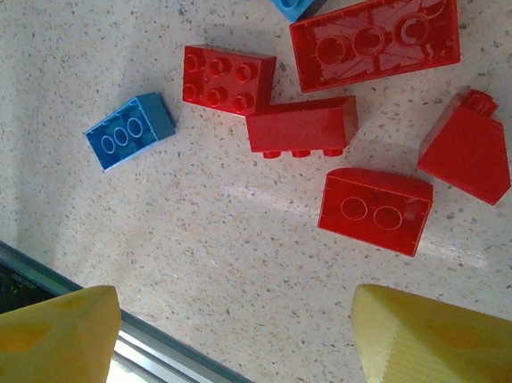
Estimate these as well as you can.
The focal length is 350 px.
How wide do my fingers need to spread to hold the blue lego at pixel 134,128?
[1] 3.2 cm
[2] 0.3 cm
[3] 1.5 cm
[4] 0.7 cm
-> [1]
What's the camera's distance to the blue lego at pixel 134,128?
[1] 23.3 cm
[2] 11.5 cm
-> [1]
